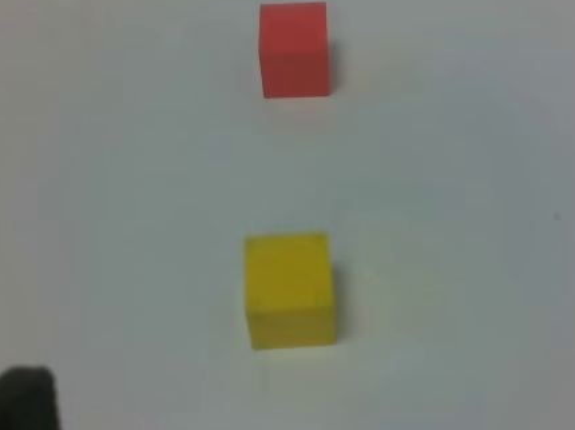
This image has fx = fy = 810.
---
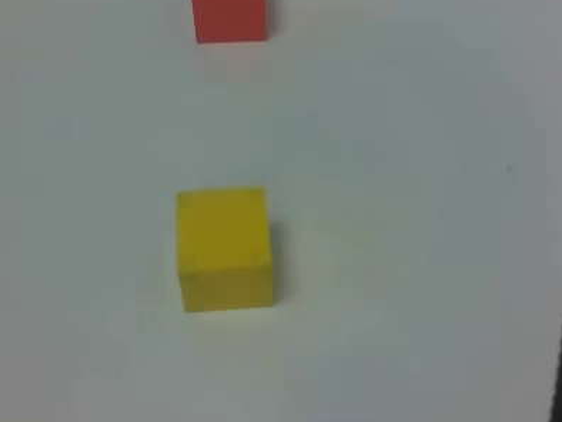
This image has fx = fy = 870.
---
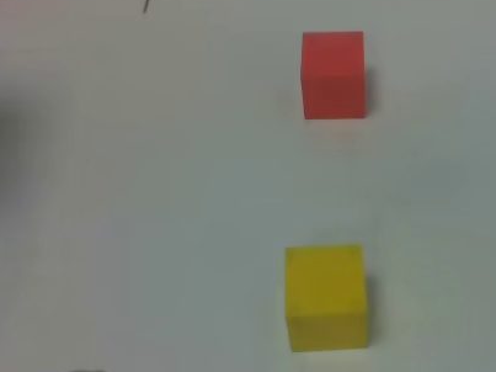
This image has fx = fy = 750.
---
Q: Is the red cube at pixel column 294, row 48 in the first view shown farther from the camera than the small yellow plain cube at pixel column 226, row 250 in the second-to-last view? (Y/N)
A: Y
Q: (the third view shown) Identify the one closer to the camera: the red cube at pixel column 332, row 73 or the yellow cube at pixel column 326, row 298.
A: yellow cube
